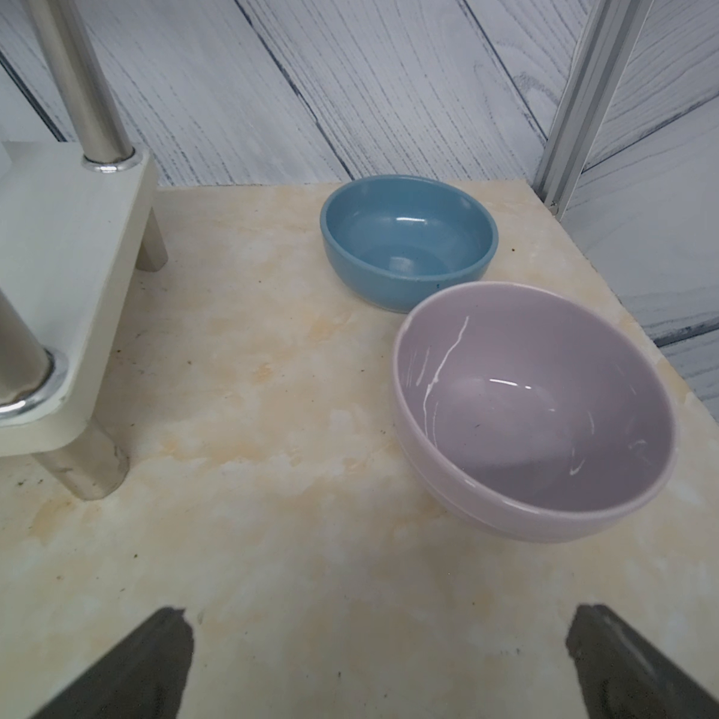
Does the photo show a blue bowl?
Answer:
yes
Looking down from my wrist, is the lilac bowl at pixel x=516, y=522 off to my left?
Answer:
no
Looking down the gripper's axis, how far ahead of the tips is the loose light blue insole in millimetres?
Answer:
loose light blue insole not visible
